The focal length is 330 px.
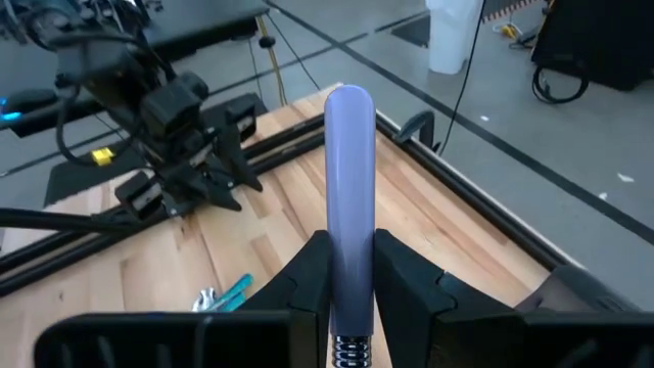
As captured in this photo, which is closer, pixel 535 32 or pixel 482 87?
pixel 482 87

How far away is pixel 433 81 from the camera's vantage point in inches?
89.76

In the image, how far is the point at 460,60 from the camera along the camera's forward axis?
7.352 feet

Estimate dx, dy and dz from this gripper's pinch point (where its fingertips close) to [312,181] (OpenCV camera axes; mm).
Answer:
(-34, -27, 493)

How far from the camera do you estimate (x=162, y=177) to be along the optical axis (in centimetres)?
33.8

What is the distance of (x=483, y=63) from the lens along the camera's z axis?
2341mm

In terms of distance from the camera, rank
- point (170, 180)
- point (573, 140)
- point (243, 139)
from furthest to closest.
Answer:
1. point (573, 140)
2. point (243, 139)
3. point (170, 180)

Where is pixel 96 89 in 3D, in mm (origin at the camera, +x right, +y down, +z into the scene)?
(-224, -95, 322)

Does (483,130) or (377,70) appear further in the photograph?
(377,70)

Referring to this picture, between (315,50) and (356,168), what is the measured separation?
9.791 feet

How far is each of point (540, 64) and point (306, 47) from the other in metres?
1.807

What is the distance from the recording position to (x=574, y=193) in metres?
1.495

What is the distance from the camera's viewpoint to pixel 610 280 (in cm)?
121.9

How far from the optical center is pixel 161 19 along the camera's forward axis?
89.4cm

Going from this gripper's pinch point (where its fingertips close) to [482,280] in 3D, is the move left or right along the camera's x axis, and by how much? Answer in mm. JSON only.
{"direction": "right", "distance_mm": 197}

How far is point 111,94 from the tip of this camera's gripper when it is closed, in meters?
0.333

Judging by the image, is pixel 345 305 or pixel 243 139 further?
pixel 243 139

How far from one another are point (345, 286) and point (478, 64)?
264.5 cm

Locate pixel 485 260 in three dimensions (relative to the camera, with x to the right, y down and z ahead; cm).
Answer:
(22.1, 10.2, 45.4)

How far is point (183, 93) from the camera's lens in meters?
0.325

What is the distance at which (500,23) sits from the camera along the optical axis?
8.924 feet

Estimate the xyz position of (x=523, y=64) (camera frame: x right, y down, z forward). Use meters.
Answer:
(1.364, -0.832, 2.258)

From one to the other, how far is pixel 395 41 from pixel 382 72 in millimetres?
492

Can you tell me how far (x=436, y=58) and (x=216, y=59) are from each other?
191.6cm

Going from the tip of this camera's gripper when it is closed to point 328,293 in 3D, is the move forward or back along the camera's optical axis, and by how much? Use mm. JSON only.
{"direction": "back", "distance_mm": 26}

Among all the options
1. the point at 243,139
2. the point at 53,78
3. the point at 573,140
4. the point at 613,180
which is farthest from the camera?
the point at 573,140

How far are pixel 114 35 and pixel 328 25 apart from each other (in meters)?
3.211
